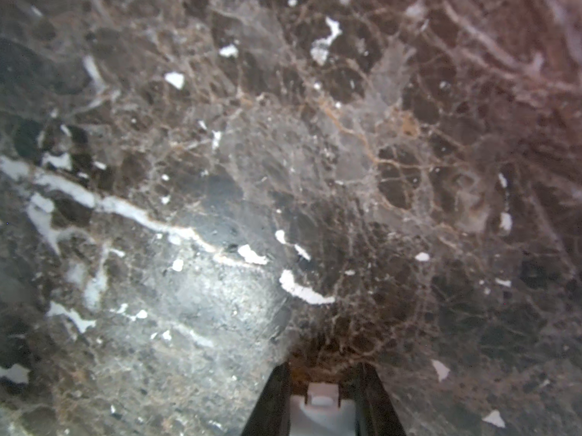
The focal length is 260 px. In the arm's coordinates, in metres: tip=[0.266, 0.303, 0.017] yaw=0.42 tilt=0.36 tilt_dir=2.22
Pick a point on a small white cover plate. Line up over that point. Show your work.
Small white cover plate: at (321, 420)
Spot straight below the gripper: (318, 373)
Offset right in the picture ≈ 0.001 m
Offset up in the picture ≈ -0.017 m
Picture right, in the arm's axes = (cos(yaw), sin(yaw)) = (cos(0.42), sin(0.42)) = (0.913, 0.408)
Picture up, in the arm's axes = (-sin(yaw), cos(yaw)) = (-0.408, 0.913)
Move = offset right × picture right + offset up × picture up = 0.001 × (0.913, 0.408) + (-0.017) × (-0.408, 0.913) = (0.008, -0.015) m
Target = tip + move = (0.266, 0.303) + (0.008, -0.015) = (0.274, 0.288) m
Length of the move = √(0.008² + (-0.015)²) = 0.017 m
Lined up before the move (within 0.02 m)? 0.017 < 0.02, so yes
